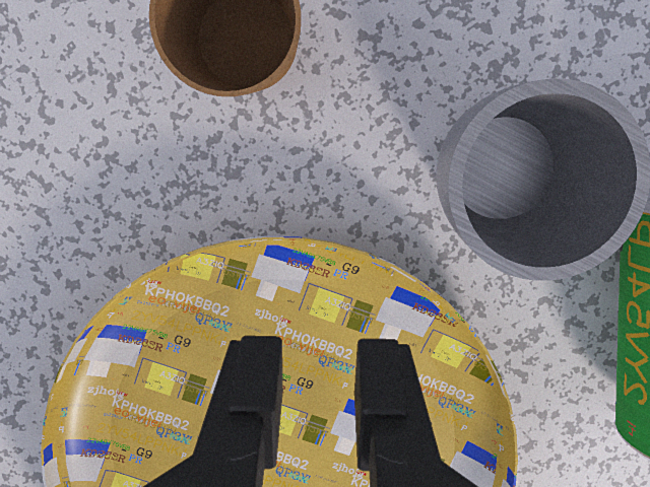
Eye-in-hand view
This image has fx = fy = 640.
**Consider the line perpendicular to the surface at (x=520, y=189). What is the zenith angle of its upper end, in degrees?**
0

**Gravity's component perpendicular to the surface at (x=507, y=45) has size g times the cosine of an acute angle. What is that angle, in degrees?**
0

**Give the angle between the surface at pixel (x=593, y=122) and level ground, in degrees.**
87

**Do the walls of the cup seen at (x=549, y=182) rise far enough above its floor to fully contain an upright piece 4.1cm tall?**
yes

